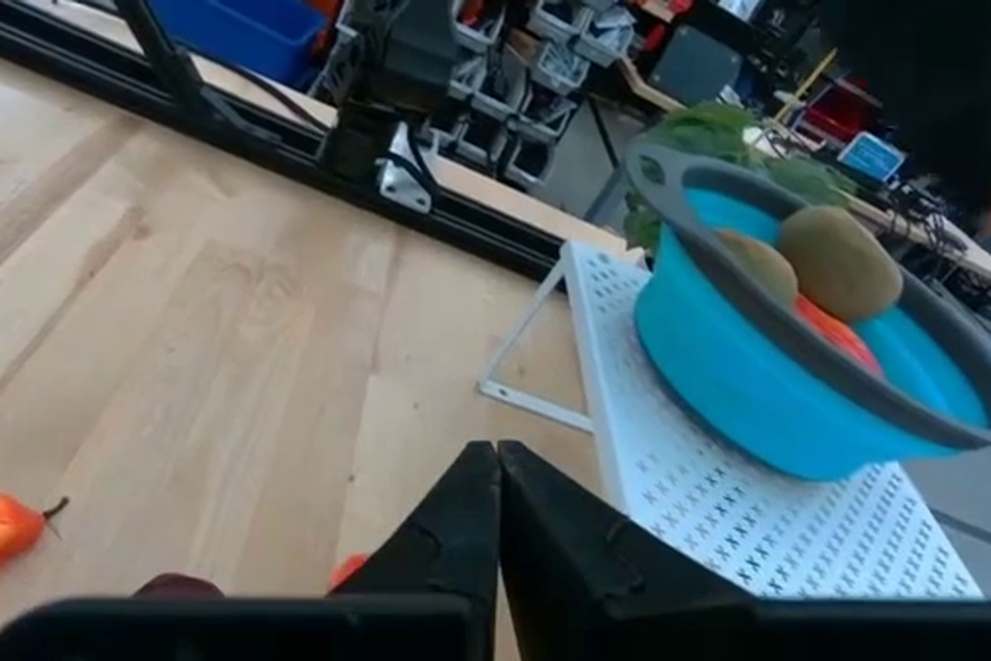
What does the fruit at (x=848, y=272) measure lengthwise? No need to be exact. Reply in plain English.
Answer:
I'd say 69mm.
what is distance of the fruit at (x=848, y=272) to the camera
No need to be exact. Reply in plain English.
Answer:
Somewhere near 342mm.
